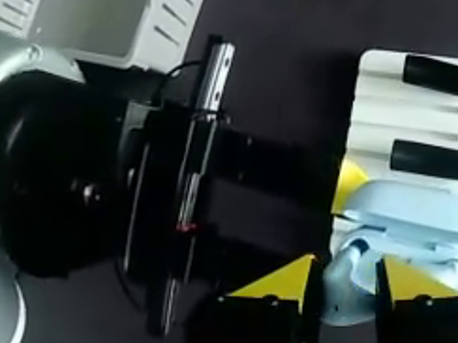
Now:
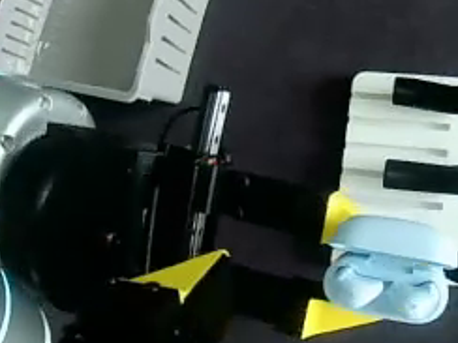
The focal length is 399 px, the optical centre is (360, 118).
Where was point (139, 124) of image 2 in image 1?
[134, 90]
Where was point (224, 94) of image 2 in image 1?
[228, 47]
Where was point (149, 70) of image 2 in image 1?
[147, 37]
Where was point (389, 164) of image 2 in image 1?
[397, 144]
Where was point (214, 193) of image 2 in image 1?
[211, 153]
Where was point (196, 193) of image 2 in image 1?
[190, 152]
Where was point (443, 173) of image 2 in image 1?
[454, 157]
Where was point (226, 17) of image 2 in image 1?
out of view
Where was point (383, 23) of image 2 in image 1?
[394, 3]
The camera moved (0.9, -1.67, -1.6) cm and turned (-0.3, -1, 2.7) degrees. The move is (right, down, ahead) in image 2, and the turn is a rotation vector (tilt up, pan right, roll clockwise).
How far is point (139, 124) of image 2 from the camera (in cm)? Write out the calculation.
In image 1: (134, 90)
Lens distortion: too large to triangulate
Depth: about 35.3 cm
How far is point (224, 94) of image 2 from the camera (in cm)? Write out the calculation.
In image 1: (228, 47)
Lens distortion: too large to triangulate
Depth: about 17.5 cm
